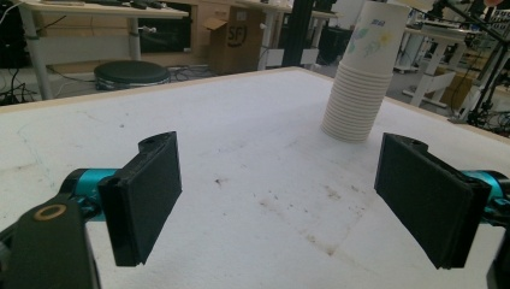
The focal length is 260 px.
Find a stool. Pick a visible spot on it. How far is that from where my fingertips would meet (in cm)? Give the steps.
Where the fingertips would meet: pixel (277, 161), depth ≈ 11.4 cm
Stool: pixel (123, 75), depth ≈ 110.0 cm
Forward = object depth - fingertip depth = 110.0 - 11.4 = 98.6 cm
Right of the fingertips ≈ -56.8 cm
Down from the fingertips ≈ -30.1 cm
Distance = √(forward² + right² + down²) = √(98.6² + (-56.8)² + (-30.1)²) = 117.7 cm
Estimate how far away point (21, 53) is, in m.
1.814
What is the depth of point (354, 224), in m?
0.235
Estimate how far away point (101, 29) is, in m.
1.918
